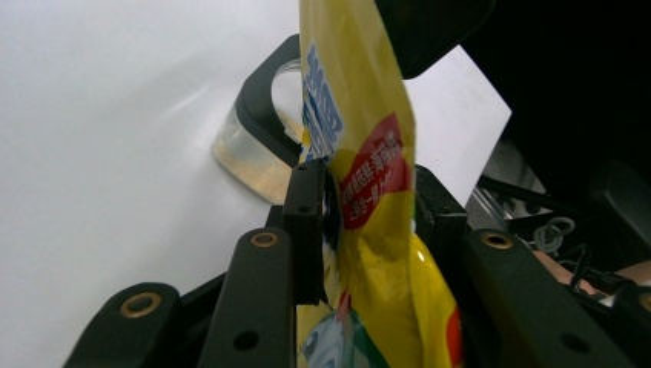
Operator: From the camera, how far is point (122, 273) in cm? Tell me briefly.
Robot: Approximately 19.3 centimetres.
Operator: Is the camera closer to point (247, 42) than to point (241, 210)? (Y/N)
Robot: N
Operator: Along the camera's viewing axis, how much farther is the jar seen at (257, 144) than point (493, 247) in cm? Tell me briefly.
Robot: 11.5 centimetres, approximately.
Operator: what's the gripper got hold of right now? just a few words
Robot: a shiny yellow plastic packet
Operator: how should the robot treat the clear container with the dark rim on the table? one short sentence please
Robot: keep it upright and move it gently so the contents don't spill.
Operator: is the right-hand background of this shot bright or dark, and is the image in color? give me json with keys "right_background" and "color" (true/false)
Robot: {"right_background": "dark", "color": true}
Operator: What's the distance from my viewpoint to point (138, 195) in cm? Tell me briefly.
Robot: Around 20.7 centimetres.
